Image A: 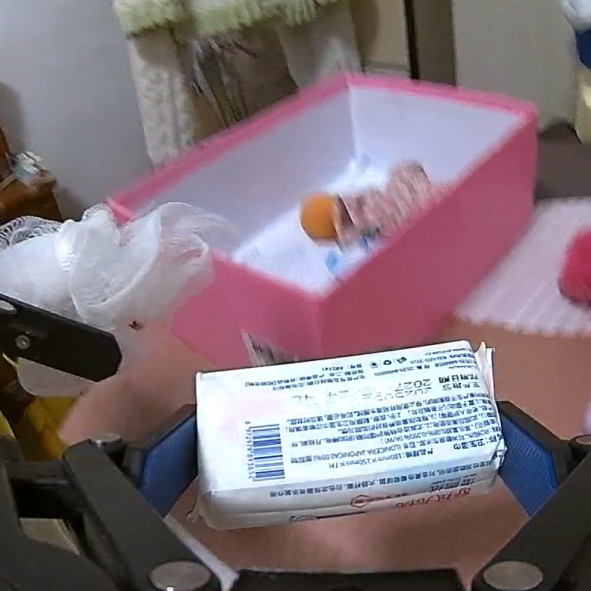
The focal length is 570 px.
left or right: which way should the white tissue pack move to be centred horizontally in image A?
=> left
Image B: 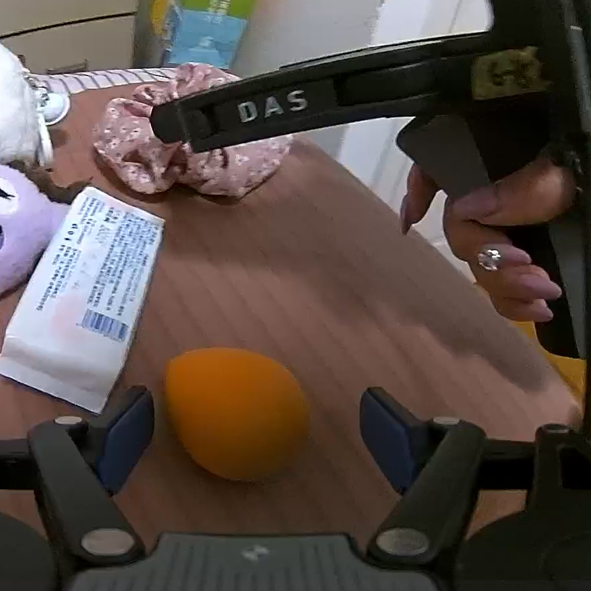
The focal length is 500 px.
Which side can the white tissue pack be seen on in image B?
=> left
